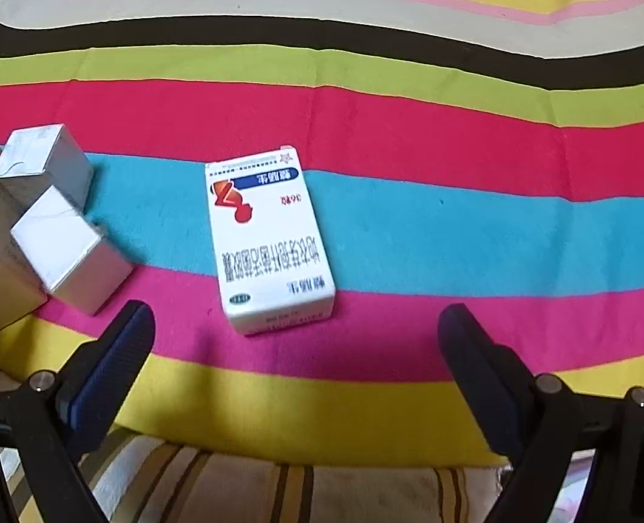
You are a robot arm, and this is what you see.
### Say which is more distant from the camera: the spot at (271, 6) or the spot at (389, 118).
The spot at (271, 6)

### What's the spatial distance between the spot at (581, 110) and the spot at (122, 239)? No need to be exact.
Roughly 335mm

### Does the gap between the lens and the spot at (581, 110) exceed 99mm? Write 1 for yes and 0 for no.
1

### Work out how far the spot at (547, 416) is from the camera's viewpoint. No need to be exact.
Roughly 64mm

### What distance is the spot at (122, 239) from the camera at? No need to be exact.
Roughly 175mm

### I need to know which of the spot at (229, 452) and the spot at (191, 236) is farther from the camera.
The spot at (191, 236)

### How long would a straight line from the spot at (389, 118) to the spot at (547, 416) be? No need to be exact.
Roughly 195mm

